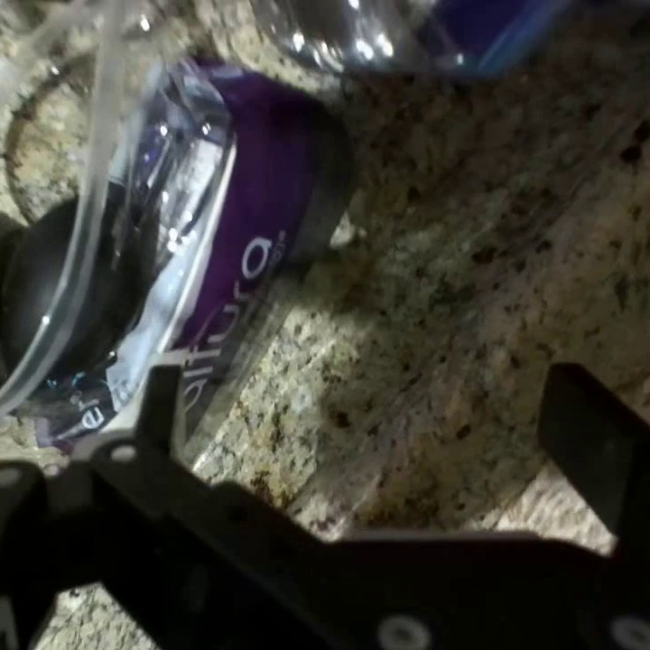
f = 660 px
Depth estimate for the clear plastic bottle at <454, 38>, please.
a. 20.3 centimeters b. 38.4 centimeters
a.
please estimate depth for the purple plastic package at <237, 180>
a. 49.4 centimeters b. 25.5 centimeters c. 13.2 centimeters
b.
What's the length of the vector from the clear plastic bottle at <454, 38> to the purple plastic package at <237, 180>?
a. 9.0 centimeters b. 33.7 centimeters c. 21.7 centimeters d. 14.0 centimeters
a.
